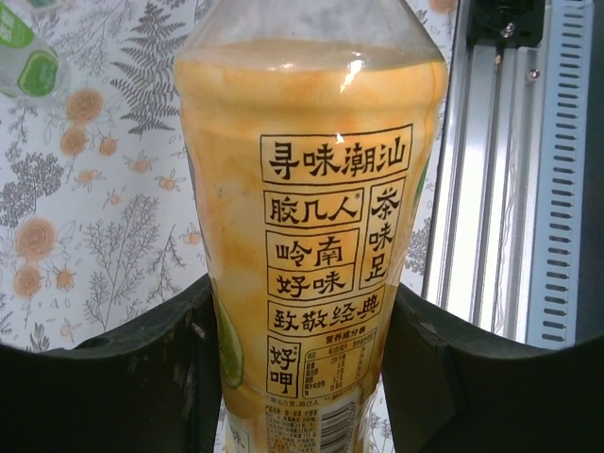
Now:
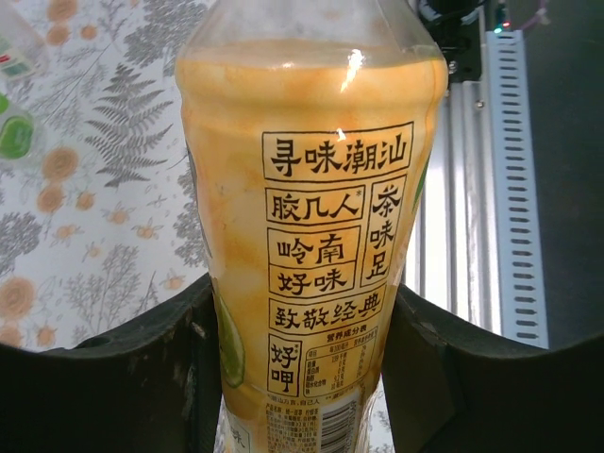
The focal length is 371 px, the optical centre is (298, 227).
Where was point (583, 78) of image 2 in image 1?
out of view
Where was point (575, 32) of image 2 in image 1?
out of view
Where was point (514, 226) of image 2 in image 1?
[555, 209]
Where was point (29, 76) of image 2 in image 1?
[55, 10]
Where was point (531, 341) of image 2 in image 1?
[557, 332]
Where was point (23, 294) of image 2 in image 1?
[43, 236]
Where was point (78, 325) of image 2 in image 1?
[97, 271]
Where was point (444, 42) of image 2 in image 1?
[504, 1]
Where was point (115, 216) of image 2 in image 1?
[137, 165]
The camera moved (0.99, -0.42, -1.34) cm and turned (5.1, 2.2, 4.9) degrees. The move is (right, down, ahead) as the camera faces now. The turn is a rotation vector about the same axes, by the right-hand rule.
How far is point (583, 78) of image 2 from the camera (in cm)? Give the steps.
Same point in image 1: out of view, so can't triangulate
Estimated depth ≈ 40.1 cm
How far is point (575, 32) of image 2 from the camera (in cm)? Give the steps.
Same point in image 1: out of view, so can't triangulate
Estimated depth ≈ 41.7 cm
